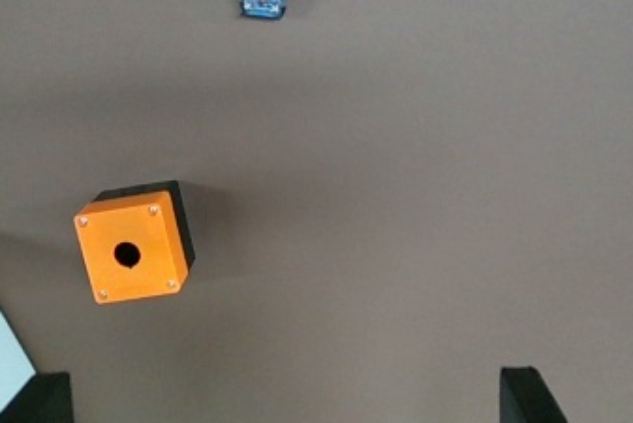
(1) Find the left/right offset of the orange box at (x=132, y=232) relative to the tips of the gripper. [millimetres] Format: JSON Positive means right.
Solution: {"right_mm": -147}
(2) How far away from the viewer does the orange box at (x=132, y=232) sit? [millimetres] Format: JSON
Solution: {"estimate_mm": 580}
